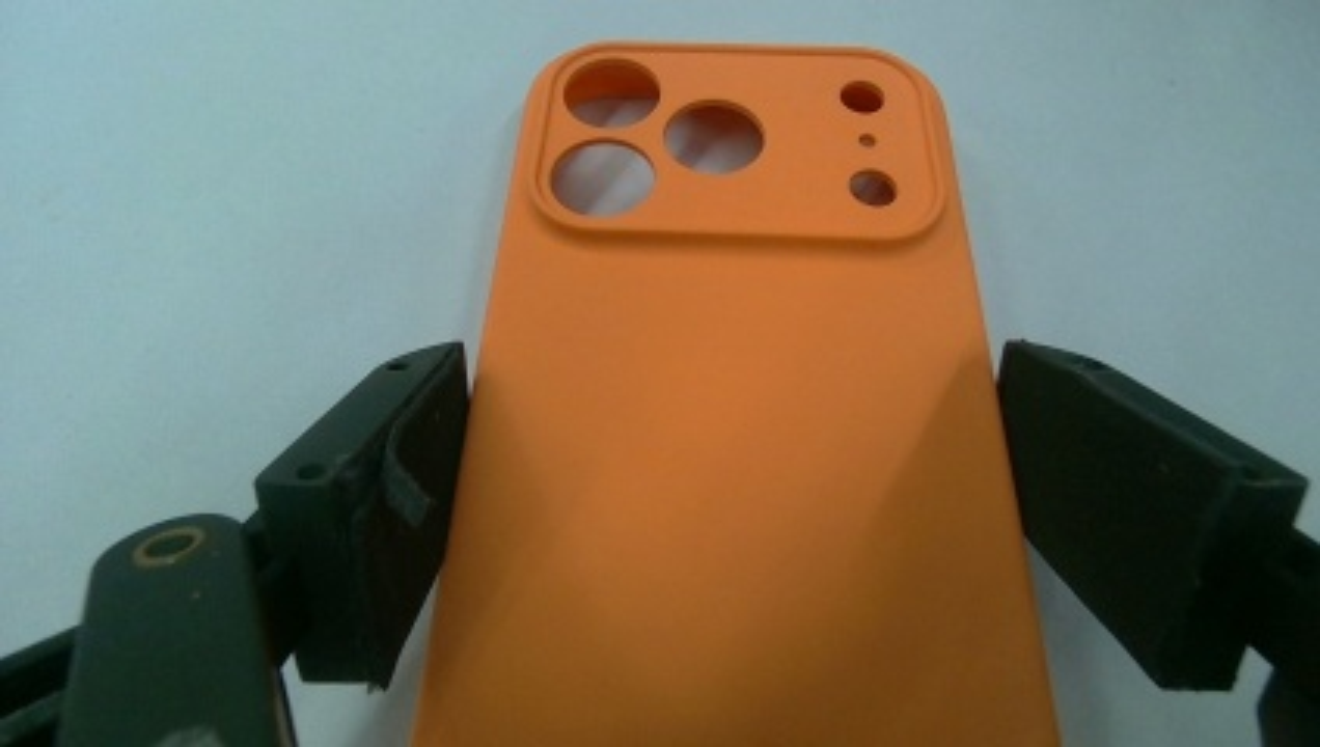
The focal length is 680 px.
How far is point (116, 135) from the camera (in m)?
0.14
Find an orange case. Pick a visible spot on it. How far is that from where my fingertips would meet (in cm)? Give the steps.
Where the fingertips would meet: pixel (721, 412), depth: about 11.2 cm
Orange case: pixel (736, 574), depth: about 7.8 cm
Ahead = object depth - fingertip depth = 7.8 - 11.2 = -3.4 cm
Right of the fingertips: about -0.2 cm
Down from the fingertips: about 1.7 cm
Total distance = sqrt(ahead^2 + right^2 + down^2) = sqrt((-3.4)^2 + (-0.2)^2 + 1.7^2) = 3.8 cm
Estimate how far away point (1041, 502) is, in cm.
8.0
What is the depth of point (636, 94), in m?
0.12
